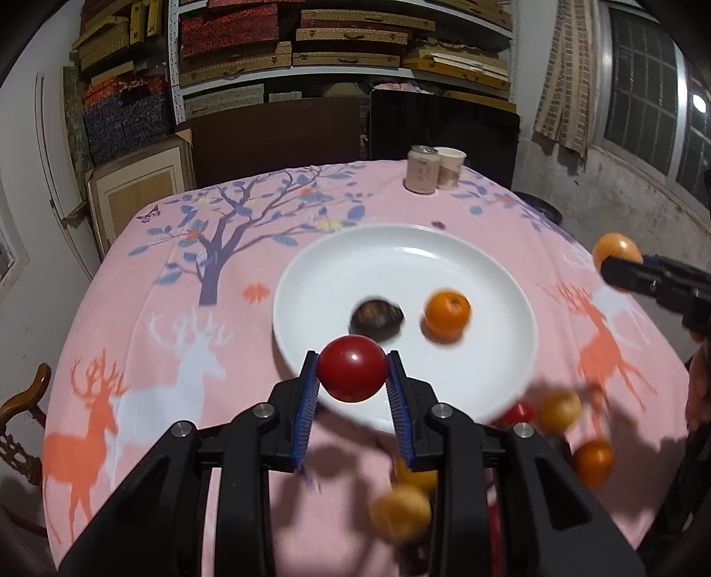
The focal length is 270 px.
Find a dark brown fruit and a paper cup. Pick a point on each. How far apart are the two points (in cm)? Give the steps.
Dark brown fruit: pixel (377, 314), depth ≈ 23.9 cm
Paper cup: pixel (450, 167), depth ≈ 49.9 cm
Offset across the image ≈ 33.2 cm
Depth offset = 49.9 - 23.9 = 26.0 cm
Total distance = sqrt(offset across the image^2 + depth offset^2) = sqrt(33.2^2 + 26.0^2) = 42.2 cm
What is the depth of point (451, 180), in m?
0.522
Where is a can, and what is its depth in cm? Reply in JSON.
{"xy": [421, 170], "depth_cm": 48.0}
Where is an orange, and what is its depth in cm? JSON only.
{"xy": [447, 313], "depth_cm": 22.9}
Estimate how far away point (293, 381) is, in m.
0.100
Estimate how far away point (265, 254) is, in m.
0.345
